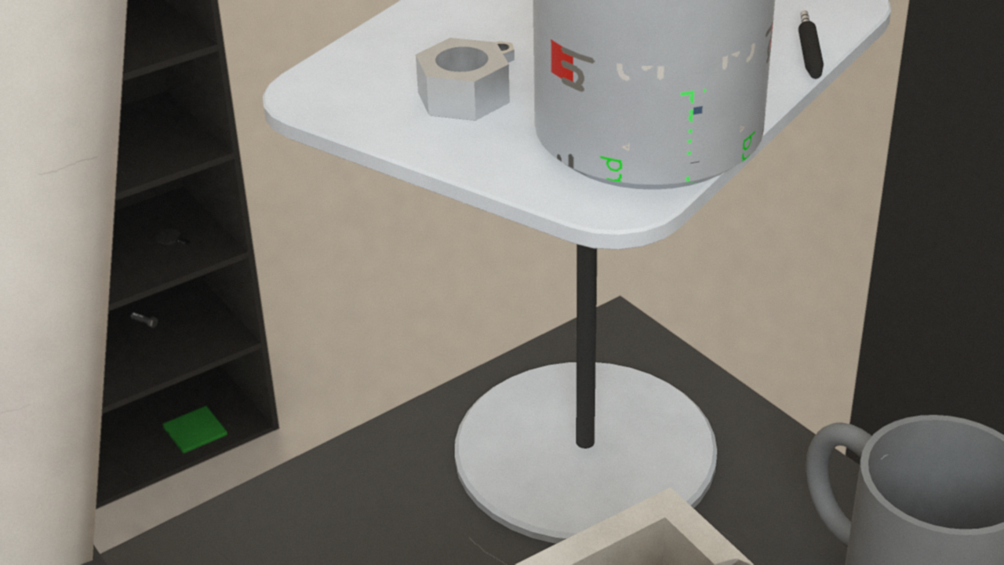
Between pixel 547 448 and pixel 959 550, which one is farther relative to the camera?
pixel 547 448

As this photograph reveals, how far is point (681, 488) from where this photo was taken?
74.4cm

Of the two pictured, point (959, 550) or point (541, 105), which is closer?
point (541, 105)

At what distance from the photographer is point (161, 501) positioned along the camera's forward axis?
1.947m

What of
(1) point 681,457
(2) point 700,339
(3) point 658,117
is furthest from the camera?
(2) point 700,339

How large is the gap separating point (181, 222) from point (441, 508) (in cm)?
125.3

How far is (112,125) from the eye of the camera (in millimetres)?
475

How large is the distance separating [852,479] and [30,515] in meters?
0.405

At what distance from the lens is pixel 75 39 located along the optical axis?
44.3cm

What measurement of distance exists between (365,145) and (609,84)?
104mm

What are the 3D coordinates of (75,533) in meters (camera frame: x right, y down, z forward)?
(-0.145, 0.085, 0.535)

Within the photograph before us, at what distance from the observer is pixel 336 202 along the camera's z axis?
8.141 feet

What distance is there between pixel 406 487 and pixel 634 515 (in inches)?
8.28

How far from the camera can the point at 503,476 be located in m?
0.753

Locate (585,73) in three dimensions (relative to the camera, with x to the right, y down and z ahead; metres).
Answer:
(0.028, -0.070, 0.530)

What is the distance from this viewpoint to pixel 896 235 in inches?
40.36

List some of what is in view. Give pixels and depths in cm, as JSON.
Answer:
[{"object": "plug", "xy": [810, 46], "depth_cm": 62.2}]

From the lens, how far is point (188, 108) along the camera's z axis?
73.78 inches
